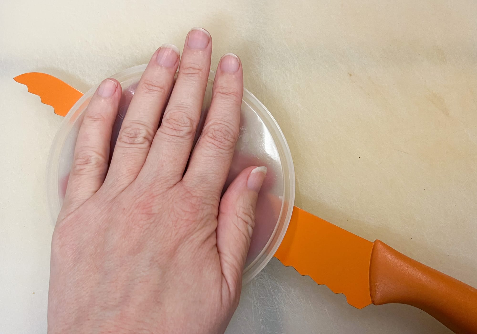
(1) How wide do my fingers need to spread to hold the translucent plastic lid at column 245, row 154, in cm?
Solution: 11.5
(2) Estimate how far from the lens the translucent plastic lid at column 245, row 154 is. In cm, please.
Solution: 17.8
